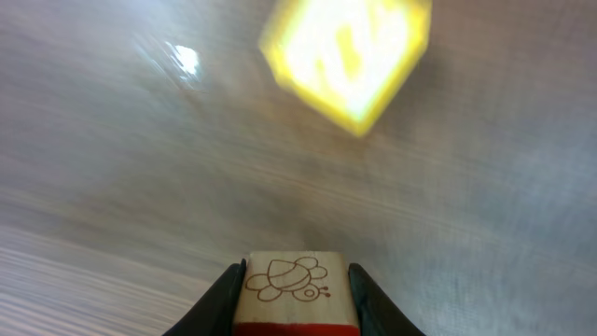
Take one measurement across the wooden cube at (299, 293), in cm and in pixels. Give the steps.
True size ≈ 2.8 cm
Edge pixels: (241, 293), (351, 293)
Size in pixels = 351 - 241 = 110 px
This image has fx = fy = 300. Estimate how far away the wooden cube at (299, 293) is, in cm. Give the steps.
Depth = focal length · true size / size in pixels = 300 · 2.8 / 110 = 7.6 cm
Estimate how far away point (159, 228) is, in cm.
14.0
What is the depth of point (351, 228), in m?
0.129
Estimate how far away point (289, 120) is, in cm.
12.0
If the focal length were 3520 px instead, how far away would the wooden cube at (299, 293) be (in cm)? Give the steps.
Depth = focal length · true size / size in pixels = 3520 · 2.8 / 110 = 89.6 cm
